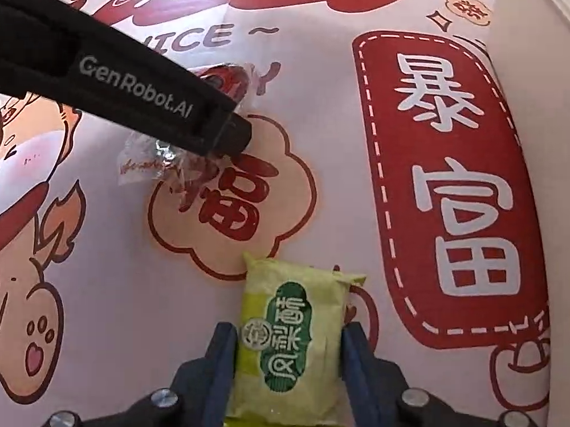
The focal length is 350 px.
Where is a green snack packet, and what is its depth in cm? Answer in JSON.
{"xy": [285, 395], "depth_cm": 10.1}
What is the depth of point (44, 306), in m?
0.140
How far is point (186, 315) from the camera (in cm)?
13.5
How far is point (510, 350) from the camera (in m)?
0.117
